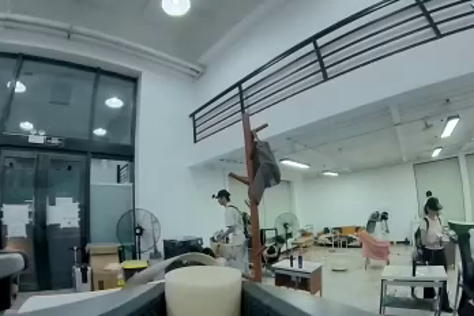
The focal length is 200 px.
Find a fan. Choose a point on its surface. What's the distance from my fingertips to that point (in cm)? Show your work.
Where the fingertips would meet: pixel (195, 282), depth ~ 10.7 cm
Fan: pixel (139, 229), depth ~ 360.6 cm
Forward = object depth - fingertip depth = 360.6 - 10.7 = 349.9 cm
Right of the fingertips ~ -125.4 cm
Down from the fingertips ~ 75.5 cm
Distance = sqrt(forward**2 + right**2 + down**2) = sqrt(349.9**2 + (-125.4)**2 + 75.5**2) = 379.3 cm
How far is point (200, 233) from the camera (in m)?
4.448
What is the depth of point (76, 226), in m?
3.291
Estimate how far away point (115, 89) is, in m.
3.997
